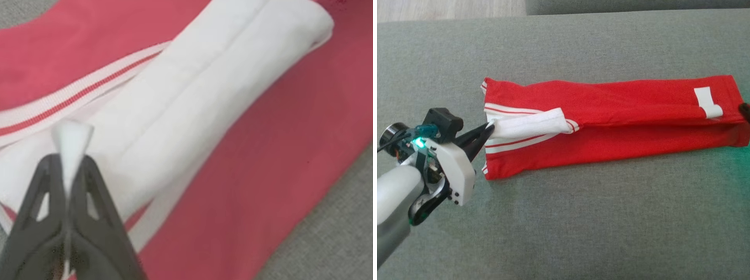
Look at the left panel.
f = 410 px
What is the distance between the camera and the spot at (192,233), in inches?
It's about 6.5 in away.
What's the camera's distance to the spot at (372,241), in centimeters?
19.2 cm, roughly.
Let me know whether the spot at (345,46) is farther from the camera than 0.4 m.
nope
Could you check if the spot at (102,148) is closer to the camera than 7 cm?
nope
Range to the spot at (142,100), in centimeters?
That's 13.8 cm.
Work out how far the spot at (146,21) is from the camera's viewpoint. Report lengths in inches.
Close to 7.7 in.
